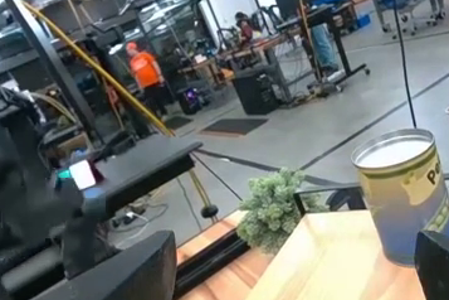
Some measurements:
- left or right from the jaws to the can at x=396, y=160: right
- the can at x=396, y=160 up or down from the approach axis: down
